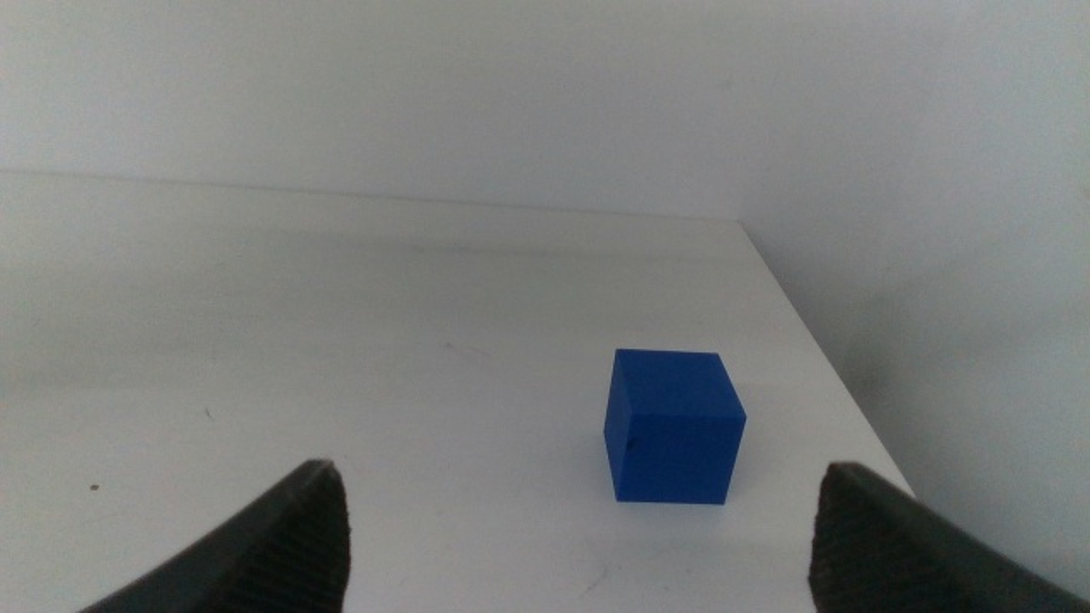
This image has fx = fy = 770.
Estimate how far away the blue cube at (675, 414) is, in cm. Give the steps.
Real size: about 6.9 cm
Edge pixels: (671, 503), (678, 352)
Apparent size = sqrt((678 - 671)^2 + (503 - 352)^2) = 151 px
Distance = focal length * real size / apparent size = 770 * 6.9 / 151 = 35.2 cm
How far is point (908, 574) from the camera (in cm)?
9.1
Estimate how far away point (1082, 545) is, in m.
0.419
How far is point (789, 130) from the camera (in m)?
0.616
